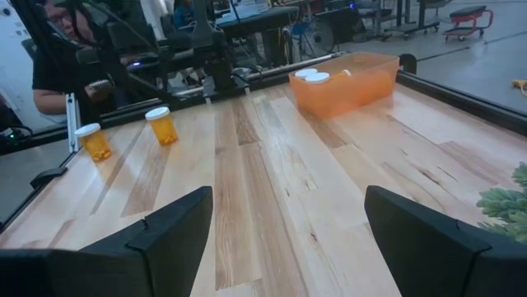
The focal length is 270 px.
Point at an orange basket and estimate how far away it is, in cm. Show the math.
Location: (330, 98)
Endpoints: (296, 100), (399, 66)
Apparent size = √((399 - 296)² + (100 - 66)²) = 108 px
Actual size ≈ 20.2 cm
Distance = focal length · actual size / apparent size = 270 · 20.2 / 108 = 50.5 cm
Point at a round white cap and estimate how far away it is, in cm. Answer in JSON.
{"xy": [319, 77], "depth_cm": 49.4}
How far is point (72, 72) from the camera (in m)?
0.631
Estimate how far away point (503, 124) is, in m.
0.364
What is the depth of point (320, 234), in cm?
27.0
